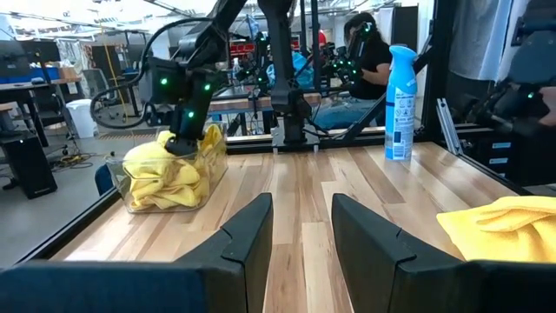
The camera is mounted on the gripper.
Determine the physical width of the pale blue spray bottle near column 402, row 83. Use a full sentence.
To grasp the pale blue spray bottle near column 402, row 83, the gripper must open about 5 centimeters.
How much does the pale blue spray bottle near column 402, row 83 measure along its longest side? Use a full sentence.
Physically, the pale blue spray bottle near column 402, row 83 is about 24 centimeters in length.
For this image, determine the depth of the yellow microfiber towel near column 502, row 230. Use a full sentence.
The yellow microfiber towel near column 502, row 230 is at a depth of 32 centimeters.
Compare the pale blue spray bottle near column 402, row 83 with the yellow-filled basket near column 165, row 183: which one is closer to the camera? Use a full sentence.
Out of the pale blue spray bottle near column 402, row 83 and the yellow-filled basket near column 165, row 183, closest to the camera is the yellow-filled basket.
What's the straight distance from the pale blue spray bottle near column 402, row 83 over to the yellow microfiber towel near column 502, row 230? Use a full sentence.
The 3D distance between the pale blue spray bottle near column 402, row 83 and the yellow microfiber towel near column 502, row 230 comes to 34 centimeters.
